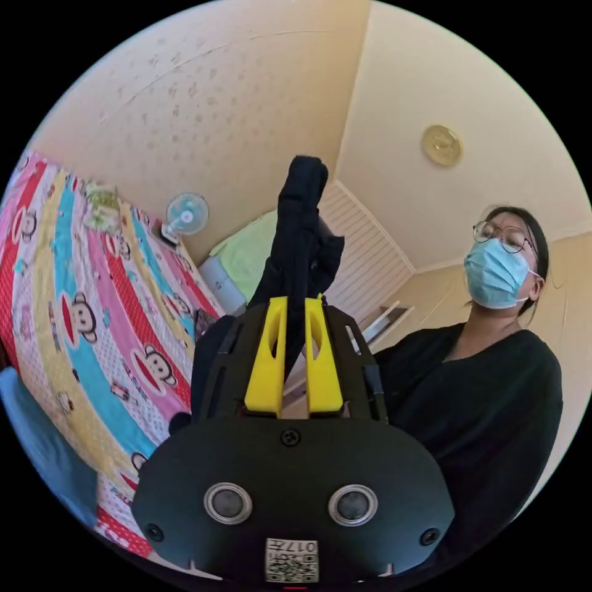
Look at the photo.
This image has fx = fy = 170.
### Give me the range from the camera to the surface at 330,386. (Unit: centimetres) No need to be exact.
7 centimetres

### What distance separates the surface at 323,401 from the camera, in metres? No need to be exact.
0.06 metres

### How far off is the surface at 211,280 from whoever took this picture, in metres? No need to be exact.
1.90 metres

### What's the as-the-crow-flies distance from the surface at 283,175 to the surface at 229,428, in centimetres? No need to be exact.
201 centimetres

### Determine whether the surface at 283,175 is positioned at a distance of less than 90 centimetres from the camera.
no

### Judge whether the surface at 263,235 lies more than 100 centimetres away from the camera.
yes

